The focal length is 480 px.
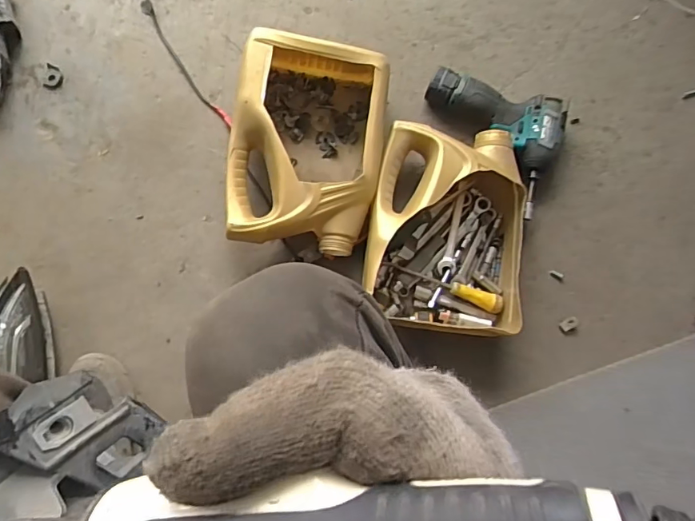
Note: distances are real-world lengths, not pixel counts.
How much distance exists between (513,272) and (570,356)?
170 millimetres

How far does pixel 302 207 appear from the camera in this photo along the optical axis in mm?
639

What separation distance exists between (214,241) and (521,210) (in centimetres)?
44.8

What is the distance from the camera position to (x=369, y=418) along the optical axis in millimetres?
105

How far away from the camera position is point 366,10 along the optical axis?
2.605 ft

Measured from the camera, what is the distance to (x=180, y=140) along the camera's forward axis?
0.74 metres

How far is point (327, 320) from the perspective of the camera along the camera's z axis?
0.26m

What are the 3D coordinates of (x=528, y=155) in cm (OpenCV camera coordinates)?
(26.6, -15.5, 72.8)

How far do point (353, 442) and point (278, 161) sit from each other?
1.861 ft

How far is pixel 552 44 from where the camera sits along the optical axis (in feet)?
2.64

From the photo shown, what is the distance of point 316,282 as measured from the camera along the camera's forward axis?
27.4 centimetres

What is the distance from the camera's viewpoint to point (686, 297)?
74.2 centimetres

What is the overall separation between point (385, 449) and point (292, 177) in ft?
1.83

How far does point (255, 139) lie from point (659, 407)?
71.4 cm

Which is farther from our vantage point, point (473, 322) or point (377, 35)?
point (377, 35)

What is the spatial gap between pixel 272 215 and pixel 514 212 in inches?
13.66

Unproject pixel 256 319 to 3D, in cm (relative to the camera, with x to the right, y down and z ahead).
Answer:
(-4.8, 3.1, 25.3)

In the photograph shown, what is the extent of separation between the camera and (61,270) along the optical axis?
69.7cm

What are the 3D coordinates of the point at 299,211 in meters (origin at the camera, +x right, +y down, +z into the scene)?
(-0.065, -0.065, 0.641)

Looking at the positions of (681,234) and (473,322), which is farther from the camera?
(681,234)

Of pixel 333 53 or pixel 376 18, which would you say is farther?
pixel 376 18
